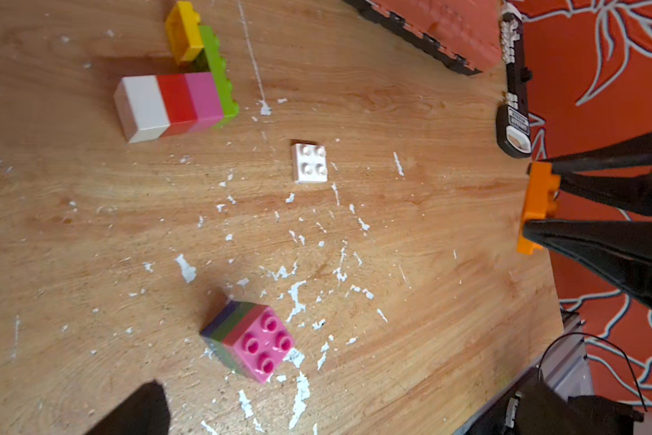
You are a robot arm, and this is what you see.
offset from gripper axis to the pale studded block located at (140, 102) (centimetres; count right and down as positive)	[-12.5, -3.1]
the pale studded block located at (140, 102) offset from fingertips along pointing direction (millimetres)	165
